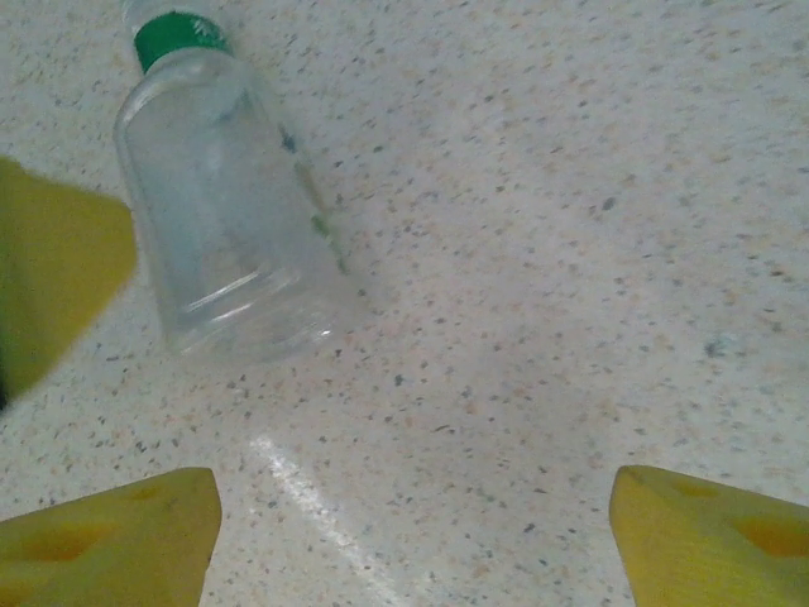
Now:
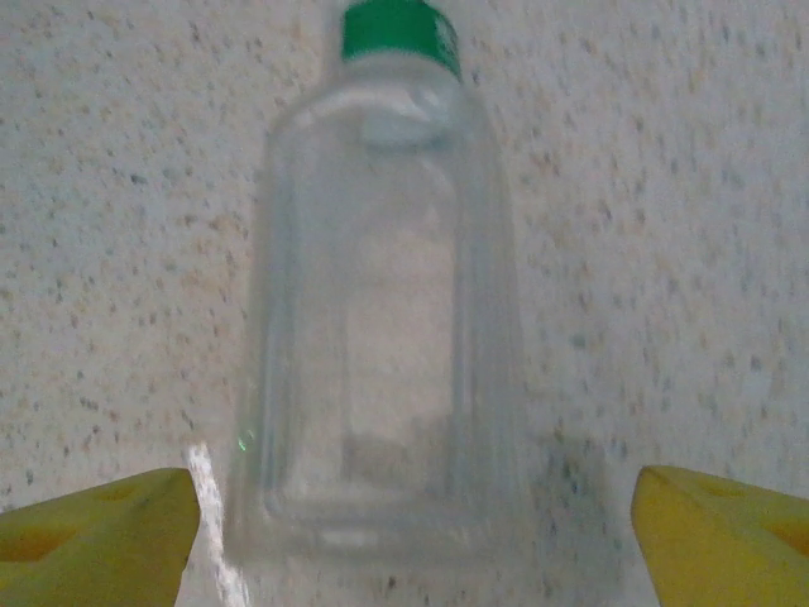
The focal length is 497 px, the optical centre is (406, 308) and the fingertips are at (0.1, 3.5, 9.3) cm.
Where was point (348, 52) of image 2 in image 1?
[145, 62]
